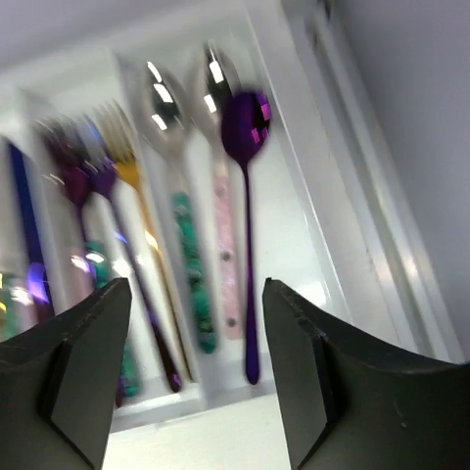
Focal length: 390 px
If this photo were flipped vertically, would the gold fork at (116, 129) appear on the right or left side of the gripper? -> left
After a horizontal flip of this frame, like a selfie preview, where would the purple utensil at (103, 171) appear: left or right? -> right
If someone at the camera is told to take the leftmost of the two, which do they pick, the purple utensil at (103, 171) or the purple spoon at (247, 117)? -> the purple utensil
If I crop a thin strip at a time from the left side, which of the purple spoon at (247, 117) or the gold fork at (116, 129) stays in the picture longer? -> the purple spoon
